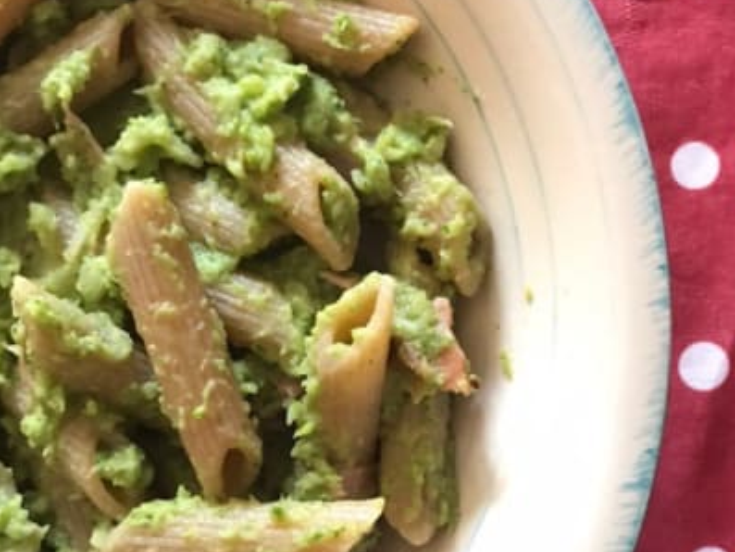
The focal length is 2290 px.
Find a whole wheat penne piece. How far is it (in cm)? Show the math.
Position in the image: (182, 338)
Edge pixels: (130, 182), (237, 493)
Size in pixels = √((237 - 130)² + (493 - 182)²) = 329 px
Real size ≈ 5.0 cm
Distance = focal length · real size / size in pixels = 2290 · 5.0 / 329 = 34.8 cm
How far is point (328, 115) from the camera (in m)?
0.36
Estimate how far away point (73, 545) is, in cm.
36.3
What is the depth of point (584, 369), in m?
0.35
